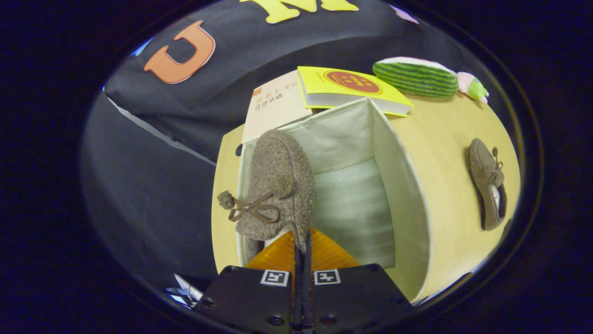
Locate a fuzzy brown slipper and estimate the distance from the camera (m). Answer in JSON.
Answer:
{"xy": [278, 185], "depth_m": 0.125}

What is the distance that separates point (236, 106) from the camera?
537 millimetres

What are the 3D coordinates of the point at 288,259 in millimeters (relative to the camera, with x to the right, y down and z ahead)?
(-8, 70, 83)

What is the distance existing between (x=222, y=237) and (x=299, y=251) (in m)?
0.383

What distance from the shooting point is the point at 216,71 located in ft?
1.206

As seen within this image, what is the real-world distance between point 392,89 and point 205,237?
39.98 inches

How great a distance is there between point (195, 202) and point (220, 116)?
1.658 feet

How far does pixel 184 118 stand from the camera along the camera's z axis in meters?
0.509

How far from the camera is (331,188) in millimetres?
268

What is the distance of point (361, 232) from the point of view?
0.692 ft

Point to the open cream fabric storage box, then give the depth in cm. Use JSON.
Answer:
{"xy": [407, 195], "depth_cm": 11.8}

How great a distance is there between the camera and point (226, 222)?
1.213ft

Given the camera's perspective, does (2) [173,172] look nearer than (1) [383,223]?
No

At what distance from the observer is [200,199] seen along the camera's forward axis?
0.641 m

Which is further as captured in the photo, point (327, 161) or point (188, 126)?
point (188, 126)

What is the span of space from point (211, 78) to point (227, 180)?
460 millimetres

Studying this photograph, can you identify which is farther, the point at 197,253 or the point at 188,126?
the point at 188,126

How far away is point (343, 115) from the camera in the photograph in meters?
0.172

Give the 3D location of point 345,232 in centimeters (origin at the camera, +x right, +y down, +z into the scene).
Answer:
(7.5, 12.3, 22.1)
